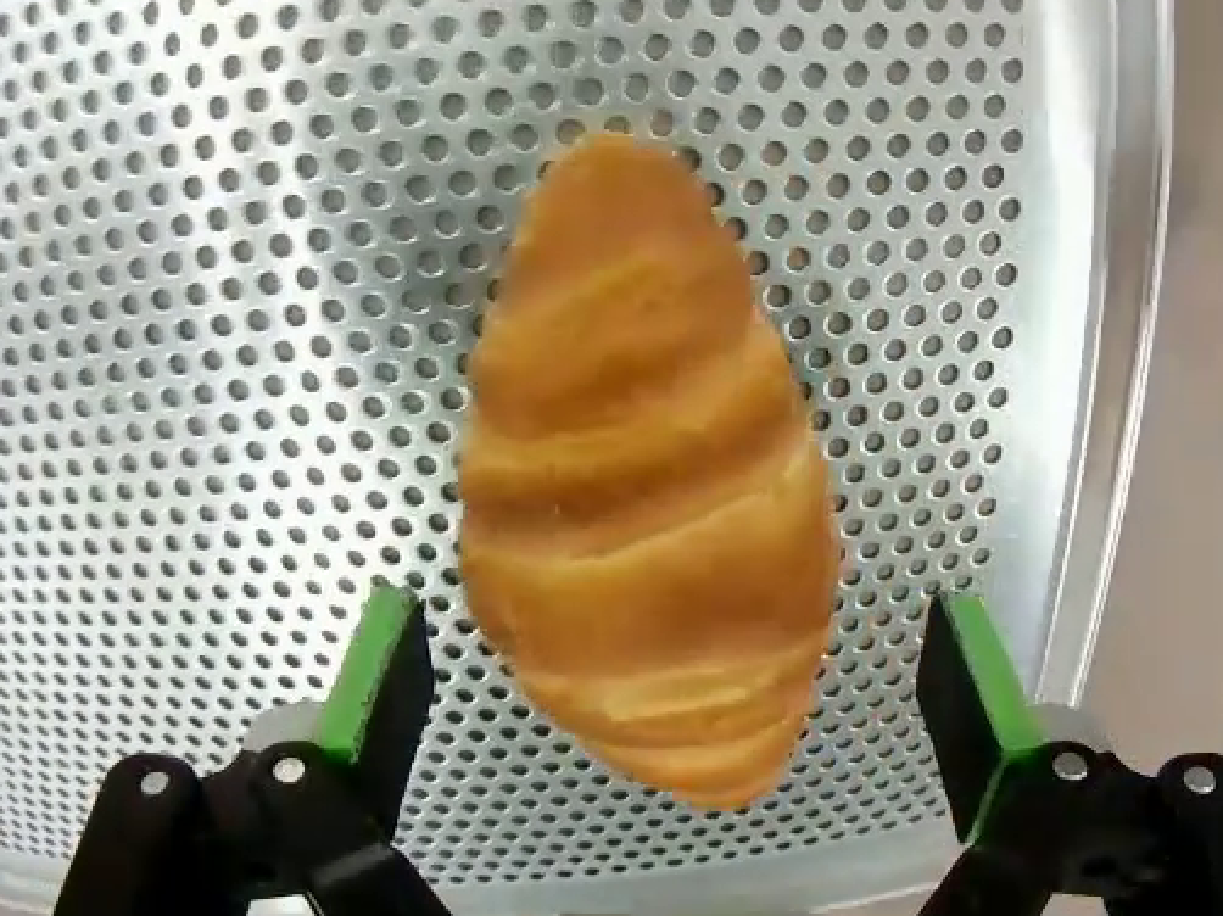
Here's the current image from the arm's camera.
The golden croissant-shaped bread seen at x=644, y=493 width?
0.064 m

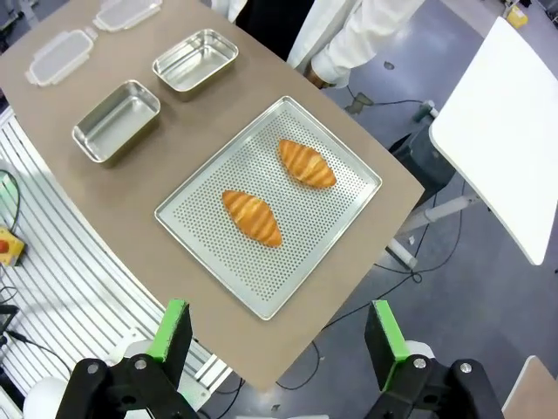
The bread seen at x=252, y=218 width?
0.071 m

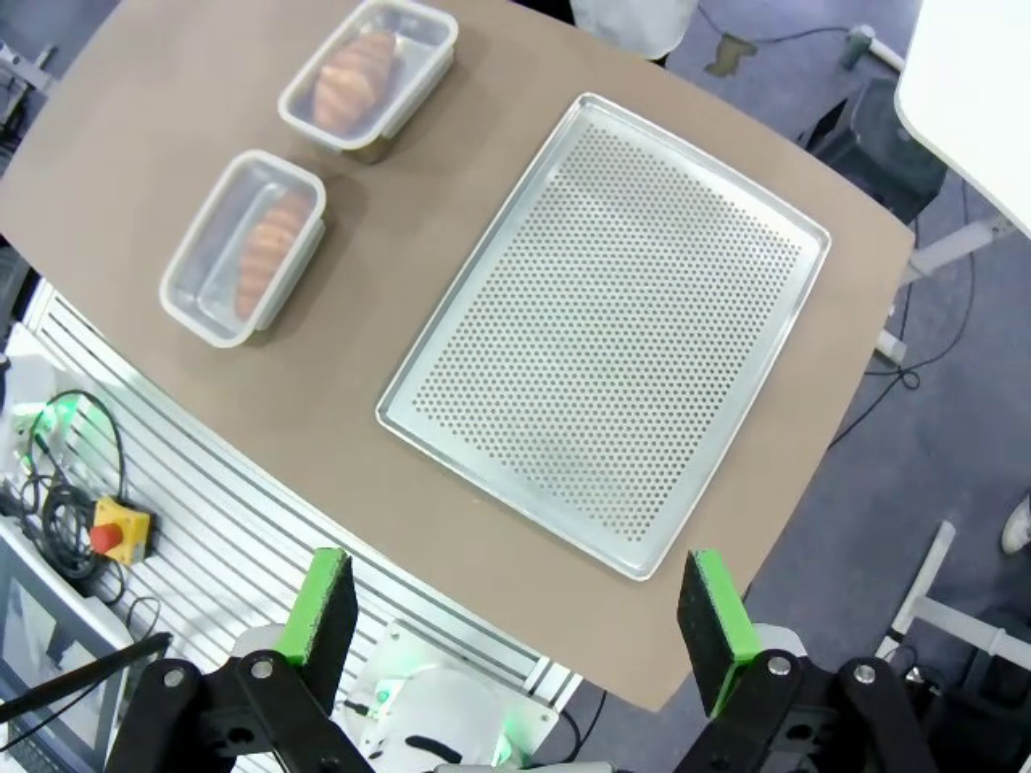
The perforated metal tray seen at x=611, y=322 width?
0.310 m

